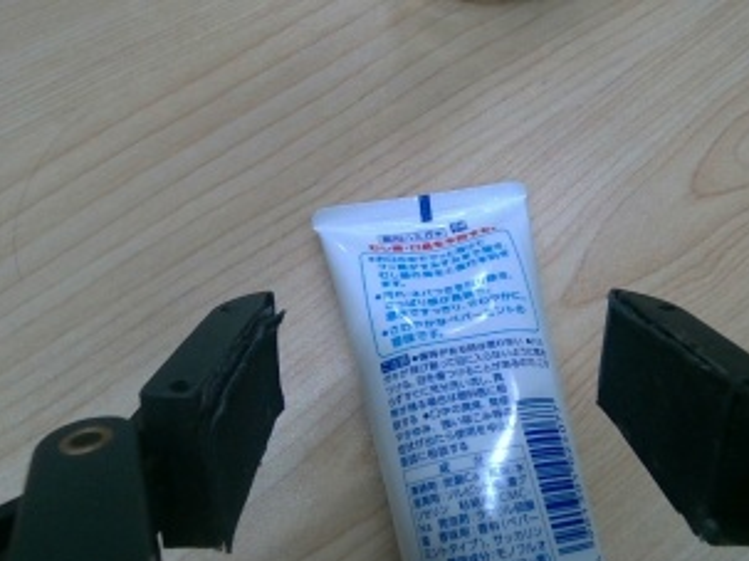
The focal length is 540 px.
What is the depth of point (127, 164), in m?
0.169
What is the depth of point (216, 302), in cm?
15.5
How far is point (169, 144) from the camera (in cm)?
17.1
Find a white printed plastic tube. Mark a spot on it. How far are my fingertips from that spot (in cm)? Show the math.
Where the fingertips would meet: pixel (431, 332), depth ≈ 11.4 cm
White printed plastic tube: pixel (461, 396), depth ≈ 12.2 cm
Forward = object depth − fingertip depth = 12.2 − 11.4 = 0.8 cm
Right of the fingertips ≈ 0.7 cm
Down from the fingertips ≈ 1.5 cm
Straight-line distance = √(forward² + right² + down²) = √(0.8² + 0.7² + 1.5²) = 1.8 cm
